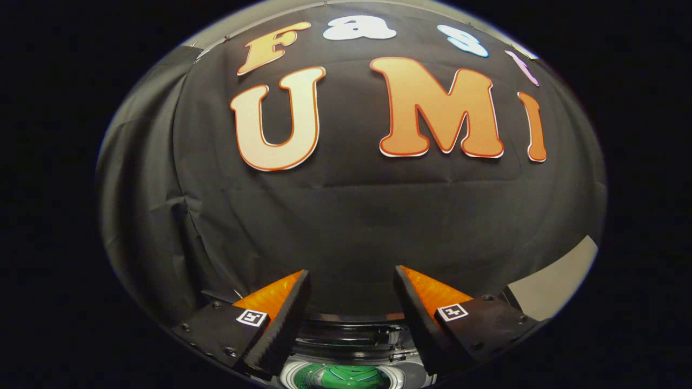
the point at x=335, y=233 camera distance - 20.6 inches.
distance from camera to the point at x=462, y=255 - 19.4 inches.
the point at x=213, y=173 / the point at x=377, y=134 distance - 23.3 inches.
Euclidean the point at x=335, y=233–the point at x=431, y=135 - 16.2 inches.
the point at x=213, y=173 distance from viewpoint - 20.0 inches.
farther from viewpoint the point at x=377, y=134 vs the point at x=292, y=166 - The point at x=292, y=166.
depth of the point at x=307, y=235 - 21.4 inches.
